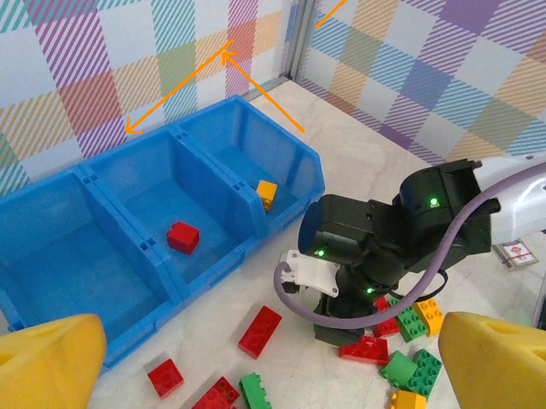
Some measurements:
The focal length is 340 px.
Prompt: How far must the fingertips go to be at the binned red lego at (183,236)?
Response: About 438mm

